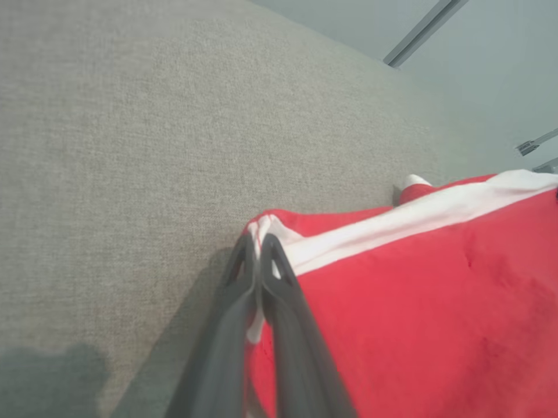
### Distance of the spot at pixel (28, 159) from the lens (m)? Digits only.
0.108

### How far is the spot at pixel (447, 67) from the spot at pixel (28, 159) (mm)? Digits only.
991

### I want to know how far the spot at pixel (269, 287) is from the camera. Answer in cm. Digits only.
8.2

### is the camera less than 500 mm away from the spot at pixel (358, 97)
Yes.

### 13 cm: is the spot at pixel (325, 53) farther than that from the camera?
Yes.

